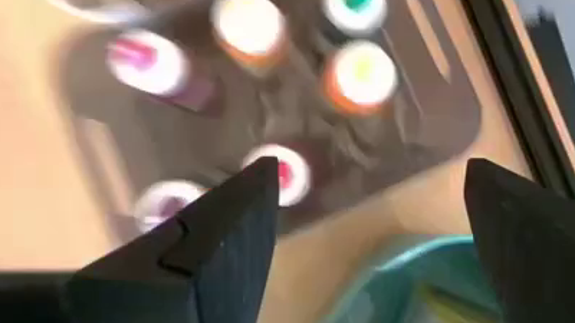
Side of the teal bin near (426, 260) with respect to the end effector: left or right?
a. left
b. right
b

